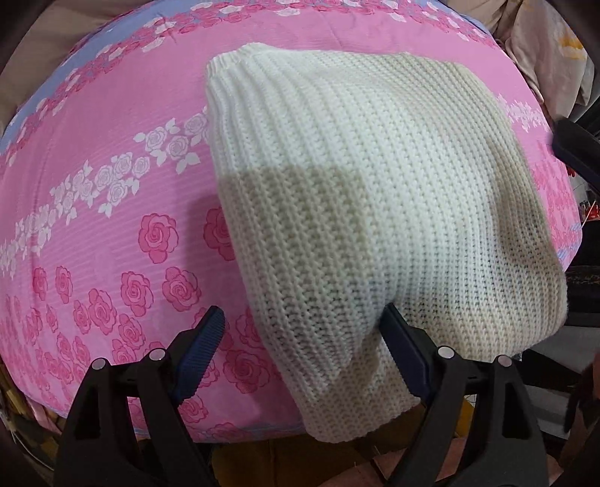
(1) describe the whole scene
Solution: A chunky white knit piece is spread over a pink cloth printed with roses, and the view is curved like a wide-angle lens. Dark gripper fingers come in from the bottom, one of them touching the knit, and shadows fall across it. Beige fabric and other clutter show around the edges.
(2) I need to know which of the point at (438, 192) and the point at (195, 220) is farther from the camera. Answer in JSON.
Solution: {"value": "point at (195, 220)"}
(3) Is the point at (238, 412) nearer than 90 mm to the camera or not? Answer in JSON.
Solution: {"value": false}
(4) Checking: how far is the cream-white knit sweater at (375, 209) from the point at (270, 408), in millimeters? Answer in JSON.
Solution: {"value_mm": 162}
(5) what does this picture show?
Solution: A white ribbed knit garment lies on a pink rose-print cloth, with dark gripper fingers reaching in from the bottom edge.
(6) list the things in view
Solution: White knit item, pink floral cloth with a blue edge, black gripper fingers, beige fabric at the top corners, and some dark clutter on the right.
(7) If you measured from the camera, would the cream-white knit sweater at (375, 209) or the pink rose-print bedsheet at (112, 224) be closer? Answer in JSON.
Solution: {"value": "cream-white knit sweater"}
